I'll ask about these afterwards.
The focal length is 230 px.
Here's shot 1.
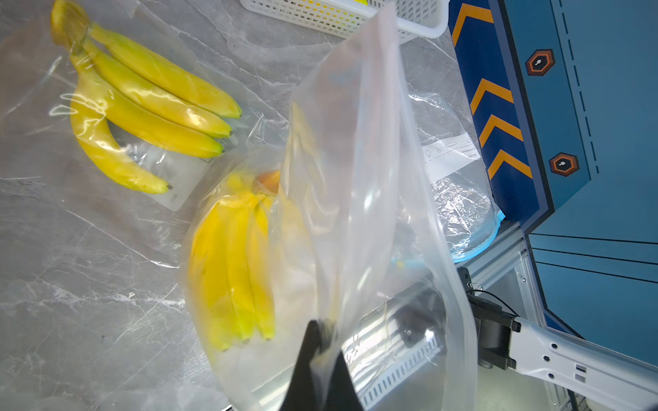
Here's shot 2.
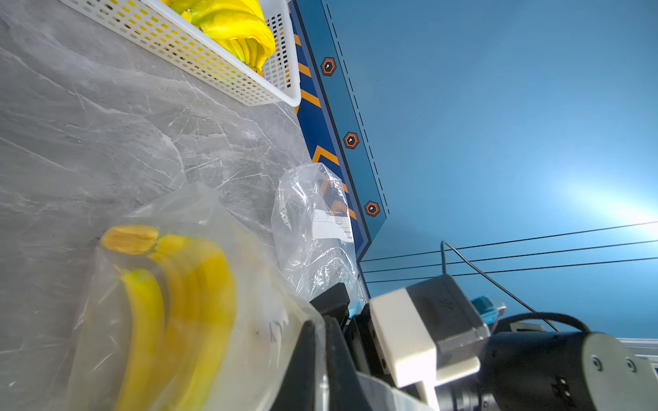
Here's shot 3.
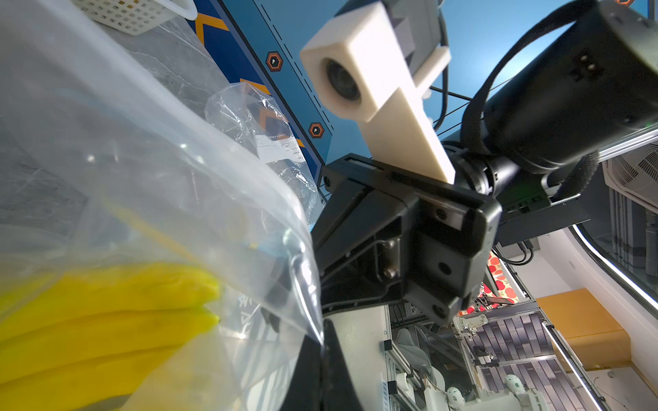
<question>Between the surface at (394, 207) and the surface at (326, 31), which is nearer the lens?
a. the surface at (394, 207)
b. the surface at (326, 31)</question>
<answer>b. the surface at (326, 31)</answer>
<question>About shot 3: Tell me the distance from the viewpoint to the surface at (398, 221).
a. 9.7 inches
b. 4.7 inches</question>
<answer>b. 4.7 inches</answer>
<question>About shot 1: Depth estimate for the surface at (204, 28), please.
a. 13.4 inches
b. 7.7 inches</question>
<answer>a. 13.4 inches</answer>
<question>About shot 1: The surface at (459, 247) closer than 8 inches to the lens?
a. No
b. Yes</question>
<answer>a. No</answer>
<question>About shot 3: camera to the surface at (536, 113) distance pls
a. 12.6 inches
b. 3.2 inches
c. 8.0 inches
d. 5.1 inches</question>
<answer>d. 5.1 inches</answer>
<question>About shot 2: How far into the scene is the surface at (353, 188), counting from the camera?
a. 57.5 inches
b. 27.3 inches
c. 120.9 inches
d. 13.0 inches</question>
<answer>b. 27.3 inches</answer>
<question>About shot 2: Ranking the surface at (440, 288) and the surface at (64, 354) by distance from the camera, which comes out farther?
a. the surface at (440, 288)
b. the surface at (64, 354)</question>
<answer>b. the surface at (64, 354)</answer>
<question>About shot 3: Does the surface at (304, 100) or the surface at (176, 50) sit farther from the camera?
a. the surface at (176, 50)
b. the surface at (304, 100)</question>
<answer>b. the surface at (304, 100)</answer>
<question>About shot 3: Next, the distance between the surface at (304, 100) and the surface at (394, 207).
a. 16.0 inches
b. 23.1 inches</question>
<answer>b. 23.1 inches</answer>
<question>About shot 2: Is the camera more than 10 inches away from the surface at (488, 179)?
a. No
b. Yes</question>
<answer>b. Yes</answer>
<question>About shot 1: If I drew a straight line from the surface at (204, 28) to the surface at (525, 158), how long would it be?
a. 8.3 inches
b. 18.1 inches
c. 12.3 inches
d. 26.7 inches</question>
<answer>d. 26.7 inches</answer>
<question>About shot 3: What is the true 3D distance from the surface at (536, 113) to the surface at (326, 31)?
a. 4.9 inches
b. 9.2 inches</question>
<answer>a. 4.9 inches</answer>
